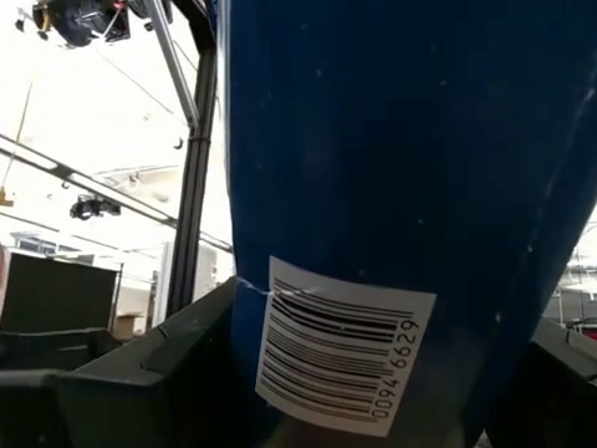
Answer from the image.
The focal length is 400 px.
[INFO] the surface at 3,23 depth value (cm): 223.4
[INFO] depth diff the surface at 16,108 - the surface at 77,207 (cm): -76.1
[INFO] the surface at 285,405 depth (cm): 7.1
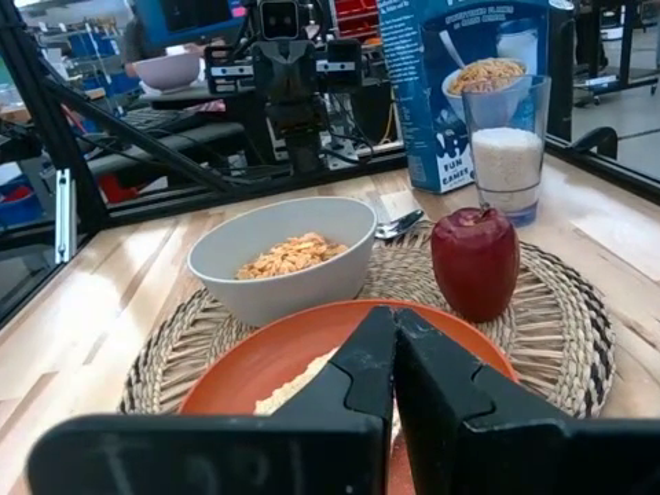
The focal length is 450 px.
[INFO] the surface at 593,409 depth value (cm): 24.3
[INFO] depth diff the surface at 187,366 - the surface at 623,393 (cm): 11.8
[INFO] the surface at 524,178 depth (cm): 45.4
